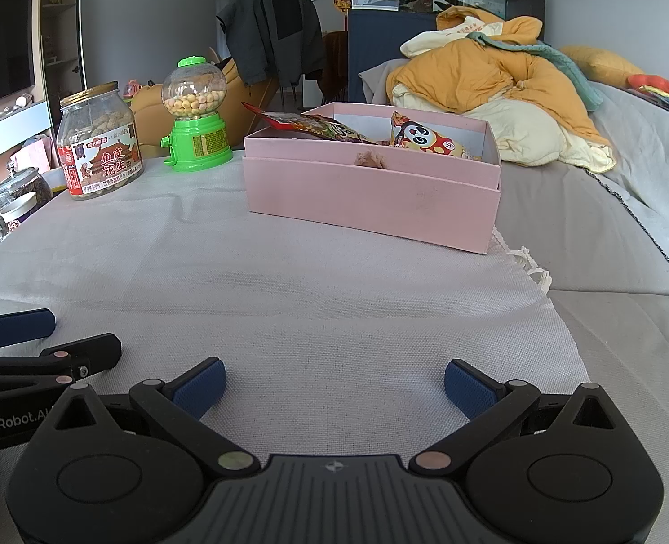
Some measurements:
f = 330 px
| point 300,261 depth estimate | 21.8 centimeters |
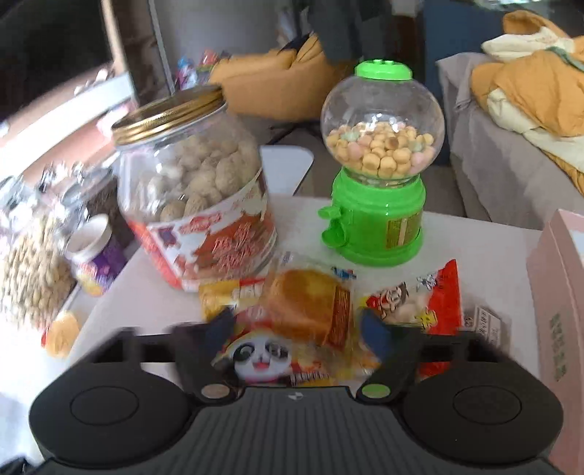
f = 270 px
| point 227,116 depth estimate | 16.5 centimeters |
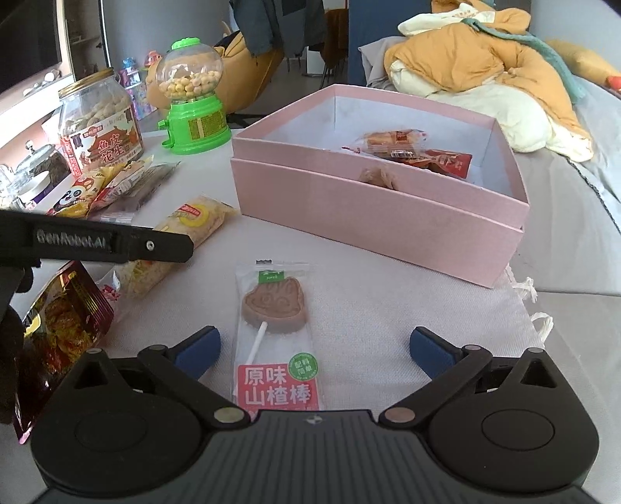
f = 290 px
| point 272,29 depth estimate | 93.8 centimeters |
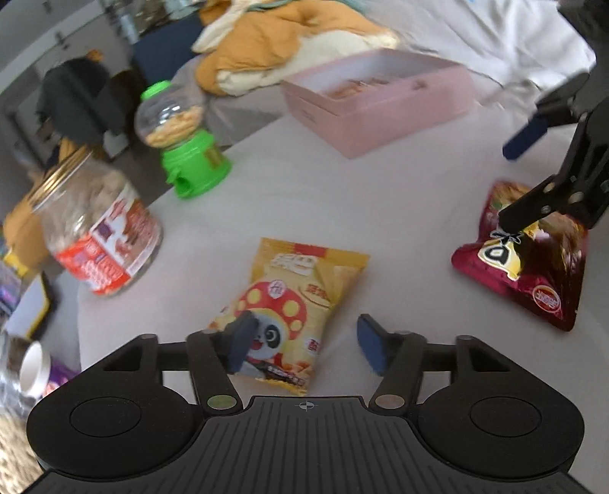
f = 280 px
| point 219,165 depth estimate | 33.2 centimeters |
